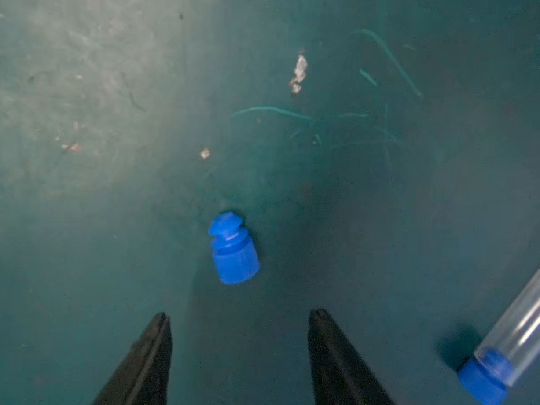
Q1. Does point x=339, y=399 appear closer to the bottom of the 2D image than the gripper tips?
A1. yes

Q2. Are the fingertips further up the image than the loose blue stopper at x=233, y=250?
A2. no

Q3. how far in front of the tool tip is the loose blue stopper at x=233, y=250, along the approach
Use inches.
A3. 0.8 inches

